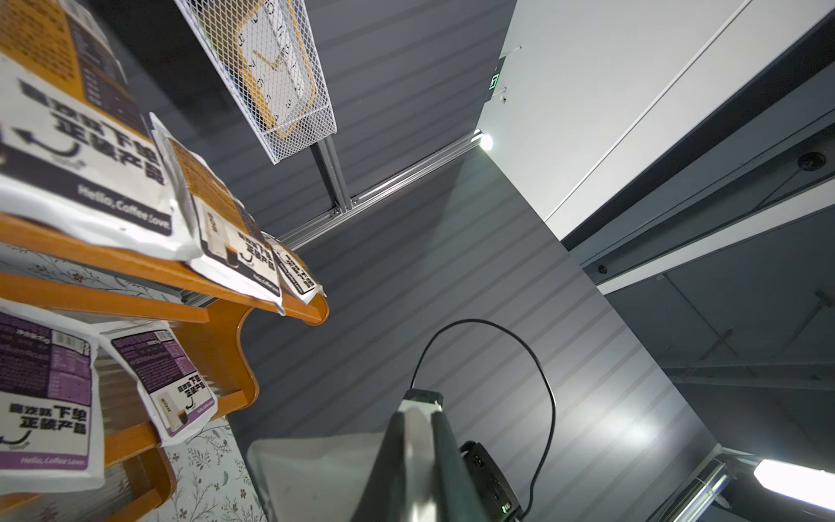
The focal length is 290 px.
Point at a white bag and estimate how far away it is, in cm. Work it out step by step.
Position in the image: (175, 394)
Edge pixels: (128, 321), (196, 434)
Size in the image = √((196 - 128)² + (434 - 321)²) = 132 px
True size ≈ 12.1 cm
Distance from the camera = focal length · true size / size in the image = 290 · 12.1 / 132 = 26.6 cm
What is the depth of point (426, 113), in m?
0.700
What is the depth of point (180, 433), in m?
0.262
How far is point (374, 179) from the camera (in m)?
0.804
